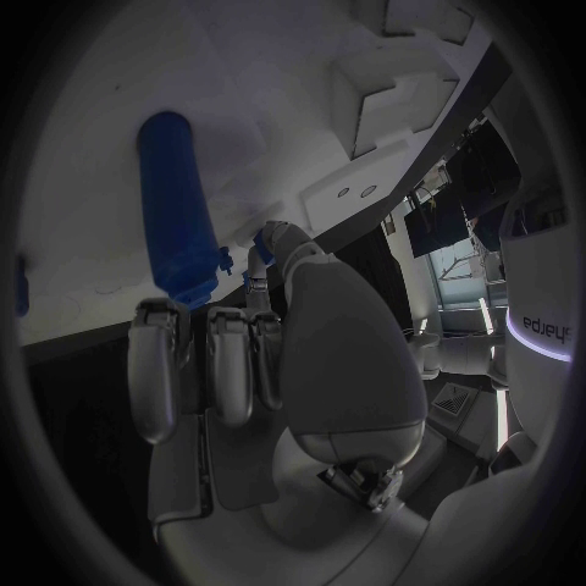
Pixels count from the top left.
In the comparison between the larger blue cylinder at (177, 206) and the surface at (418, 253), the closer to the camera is the larger blue cylinder at (177, 206).
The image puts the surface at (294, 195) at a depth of 5.2 inches.
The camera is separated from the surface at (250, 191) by 3.9 inches.
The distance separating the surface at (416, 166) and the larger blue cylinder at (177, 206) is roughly 12.0 inches.
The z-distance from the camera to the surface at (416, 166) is 7.1 inches.
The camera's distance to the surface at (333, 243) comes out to 17.9 inches.
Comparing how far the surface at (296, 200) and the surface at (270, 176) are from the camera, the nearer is the surface at (270, 176).
